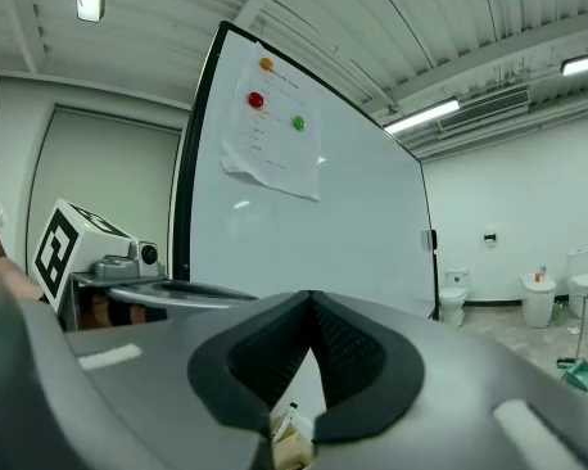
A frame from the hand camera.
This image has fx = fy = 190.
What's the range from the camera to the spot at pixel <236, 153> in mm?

284mm

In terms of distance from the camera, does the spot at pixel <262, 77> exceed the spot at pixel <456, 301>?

no

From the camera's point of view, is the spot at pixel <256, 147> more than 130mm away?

yes

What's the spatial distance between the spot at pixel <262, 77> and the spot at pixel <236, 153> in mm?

187mm

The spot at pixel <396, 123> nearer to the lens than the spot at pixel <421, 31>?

no

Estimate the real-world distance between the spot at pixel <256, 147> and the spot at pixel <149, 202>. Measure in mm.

2229mm

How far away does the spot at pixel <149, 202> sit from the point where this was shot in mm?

1913mm

